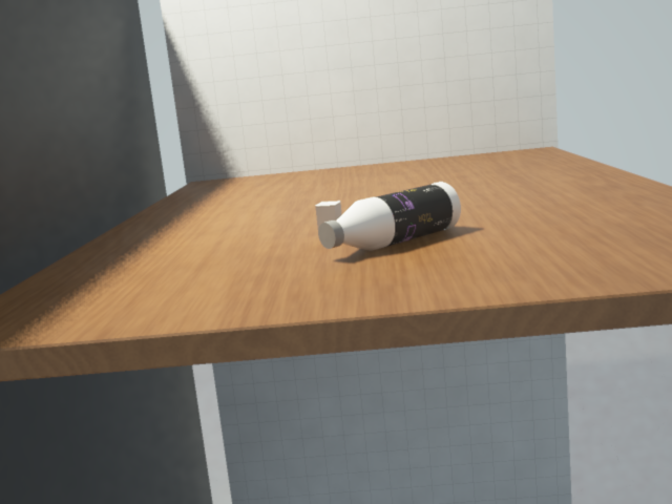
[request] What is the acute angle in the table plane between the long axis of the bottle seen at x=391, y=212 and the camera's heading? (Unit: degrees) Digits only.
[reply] 51
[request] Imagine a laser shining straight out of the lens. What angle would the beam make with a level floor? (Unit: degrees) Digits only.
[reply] 12
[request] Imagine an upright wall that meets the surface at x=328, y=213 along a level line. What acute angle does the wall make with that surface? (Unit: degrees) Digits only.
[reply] 0
